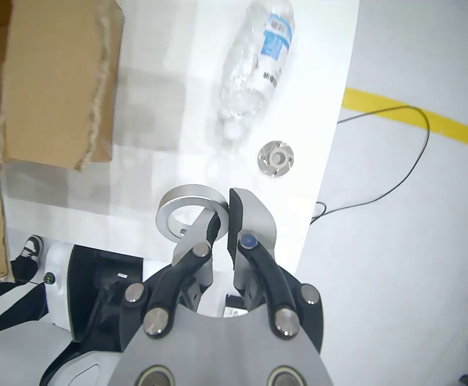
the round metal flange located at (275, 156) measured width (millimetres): 58
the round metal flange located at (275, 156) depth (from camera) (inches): 11
